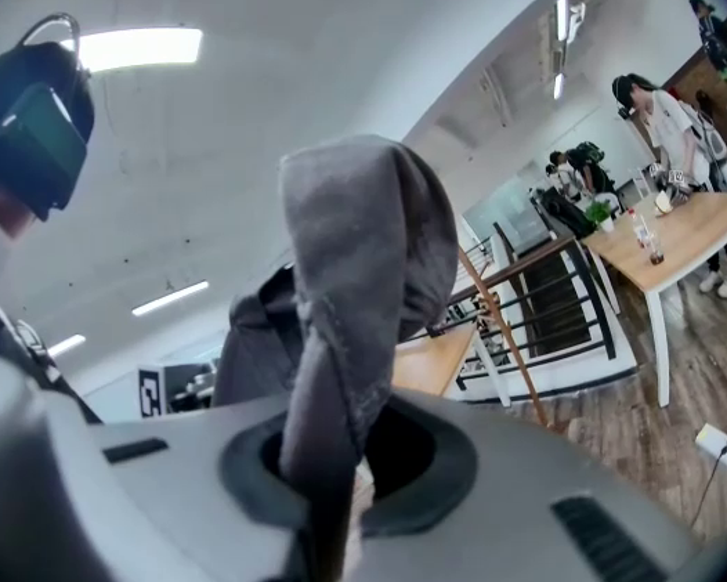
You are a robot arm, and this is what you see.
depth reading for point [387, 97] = 1.25 meters.
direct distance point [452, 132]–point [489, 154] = 1.95 meters.
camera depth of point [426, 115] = 1.16 meters.
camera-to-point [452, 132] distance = 3.82 meters.
